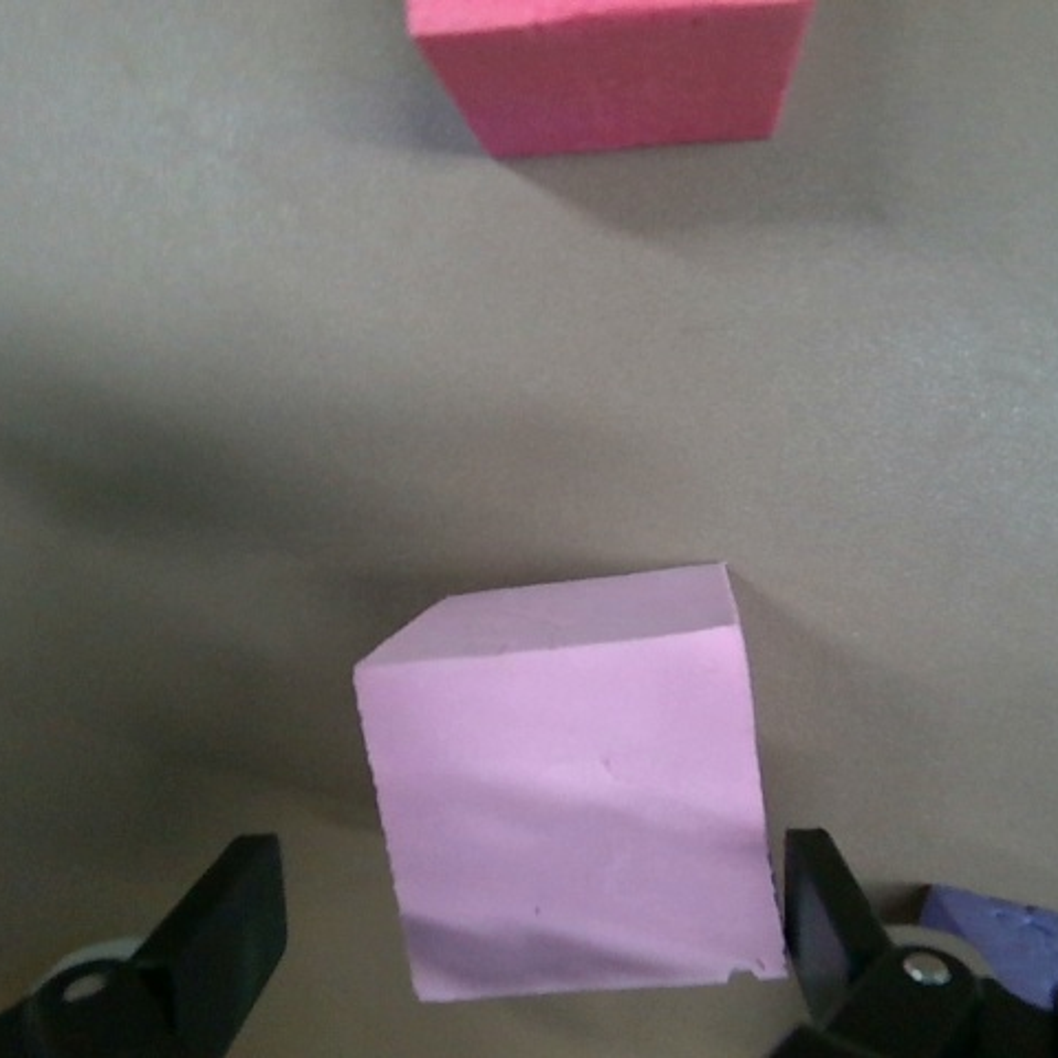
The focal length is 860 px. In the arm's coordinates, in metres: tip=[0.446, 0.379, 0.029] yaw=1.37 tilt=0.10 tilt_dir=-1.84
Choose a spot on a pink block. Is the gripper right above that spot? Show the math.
Pink block: at (565, 805)
Where the gripper would land: (535, 842)
Gap right in the image ~ 0.010 m
Gap up in the image ~ 0.020 m
Image right, in the arm's axes = (cos(yaw), sin(yaw)) = (cos(1.37), sin(1.37)) = (0.199, 0.980)
Image up, in the arm's axes = (-sin(yaw), cos(yaw)) = (-0.980, 0.199)
Move = gap right * image right + gap up * image up = 0.010 * (0.199, 0.980) + 0.020 * (-0.980, 0.199) = (-0.018, 0.014) m
Goal = tip + move = (0.446, 0.379) + (-0.018, 0.014) = (0.428, 0.393) m
Length of the move = sqrt((-0.018)**2 + 0.014**2) = 0.023 m
Lined up (within 0.02 m)? 0.023 >= 0.02, so no
